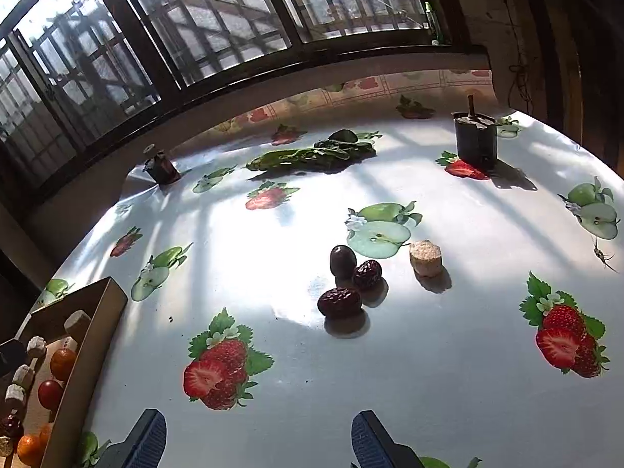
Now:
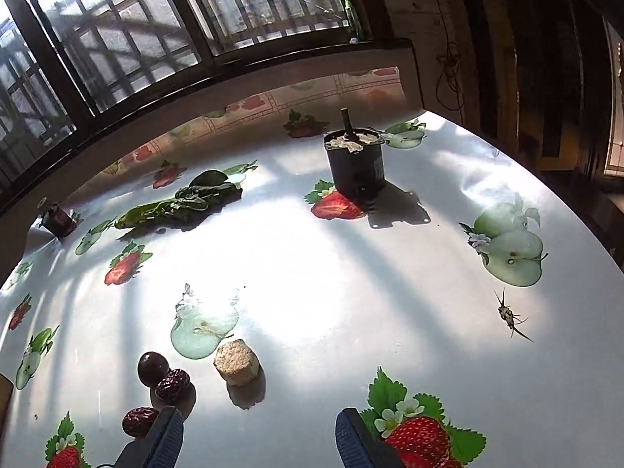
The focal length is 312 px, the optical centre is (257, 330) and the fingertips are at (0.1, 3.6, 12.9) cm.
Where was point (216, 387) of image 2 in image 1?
[405, 278]
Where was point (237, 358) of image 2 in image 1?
[429, 251]
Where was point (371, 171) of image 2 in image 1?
[490, 147]
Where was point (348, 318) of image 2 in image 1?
[498, 241]
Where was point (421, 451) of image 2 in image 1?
[569, 326]
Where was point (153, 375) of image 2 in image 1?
[345, 265]
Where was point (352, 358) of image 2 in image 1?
[510, 264]
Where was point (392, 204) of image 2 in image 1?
[507, 174]
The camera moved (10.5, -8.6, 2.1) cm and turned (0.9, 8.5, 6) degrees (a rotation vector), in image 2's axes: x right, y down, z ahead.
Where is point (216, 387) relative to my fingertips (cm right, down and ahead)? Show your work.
In image 1: (405, 278)
Lens distortion: too large to triangulate
Depth by eye: about 21.2 cm
Right of the camera = (x - centre x) * depth / focal length = (216 - 257) * 21.2 / 312 = -2.8 cm
Down from the camera = (y - centre y) * depth / focal length = (387 - 330) * 21.2 / 312 = 3.9 cm
Offset = (right, down, depth) - fingertips = (-2.8, 3.9, 21.2) - (0.1, 3.6, 12.9) = (-2.9, 0.3, 8.3) cm
Between the fingers? no
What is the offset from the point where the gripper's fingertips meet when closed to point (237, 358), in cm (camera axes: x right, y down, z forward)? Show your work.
In image 1: (429, 251)
Lens distortion: too large to triangulate
Depth by eye: about 20.1 cm
Right of the camera = (x - centre x) * depth / focal length = (237 - 257) * 20.1 / 312 = -1.3 cm
Down from the camera = (y - centre y) * depth / focal length = (358 - 330) * 20.1 / 312 = 1.8 cm
Offset = (right, down, depth) - fingertips = (-1.3, 1.8, 20.1) - (0.1, 3.6, 12.9) = (-1.4, -1.8, 7.2) cm
Between the fingers? no
